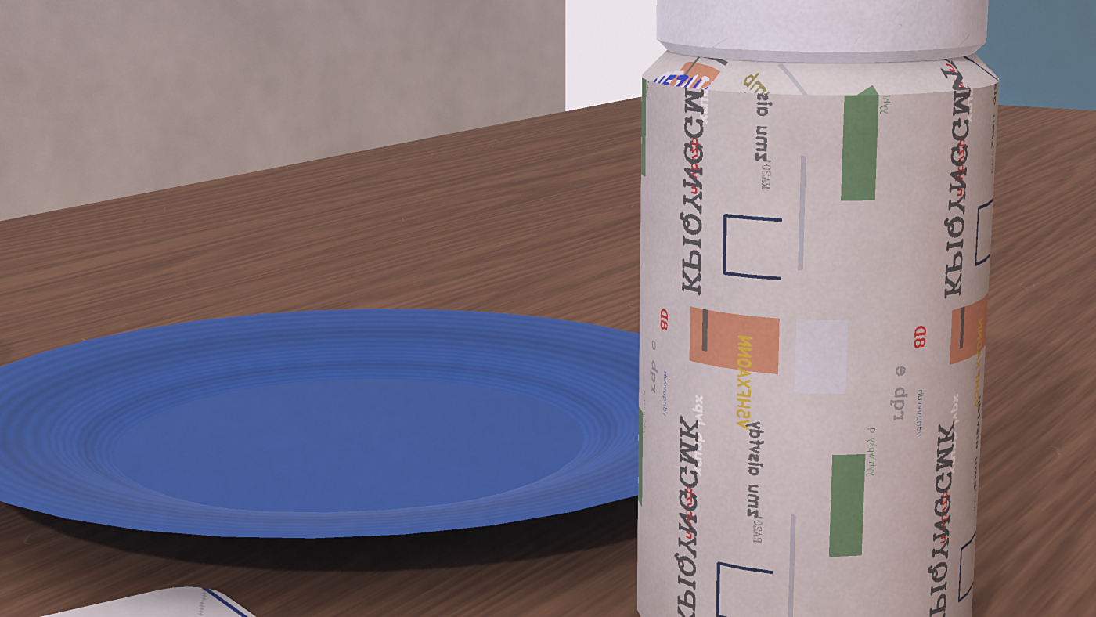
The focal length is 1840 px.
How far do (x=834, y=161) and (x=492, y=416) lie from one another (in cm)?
20.1

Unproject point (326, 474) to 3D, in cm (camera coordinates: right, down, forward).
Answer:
(-5.3, 4.0, 44.5)

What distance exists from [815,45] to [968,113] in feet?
0.102

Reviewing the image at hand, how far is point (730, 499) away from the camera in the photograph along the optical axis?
329 millimetres

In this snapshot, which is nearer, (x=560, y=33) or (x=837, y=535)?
(x=837, y=535)

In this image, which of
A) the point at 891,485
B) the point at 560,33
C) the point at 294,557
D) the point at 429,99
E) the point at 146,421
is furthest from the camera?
the point at 560,33

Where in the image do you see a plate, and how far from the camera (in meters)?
(325, 423), 0.488 meters

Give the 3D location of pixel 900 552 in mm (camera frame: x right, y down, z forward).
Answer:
(63, 44, 329)

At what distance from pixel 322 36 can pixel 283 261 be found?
48.9 cm

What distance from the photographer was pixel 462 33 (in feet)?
4.368

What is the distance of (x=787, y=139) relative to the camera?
0.311 m

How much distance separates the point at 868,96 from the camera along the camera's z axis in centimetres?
30.9

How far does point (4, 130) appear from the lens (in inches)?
38.41

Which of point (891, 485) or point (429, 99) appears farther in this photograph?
point (429, 99)

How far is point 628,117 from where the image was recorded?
120.7cm

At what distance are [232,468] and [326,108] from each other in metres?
0.779

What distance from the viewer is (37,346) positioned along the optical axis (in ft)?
1.962

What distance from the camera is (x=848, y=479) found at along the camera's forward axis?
32.3 cm
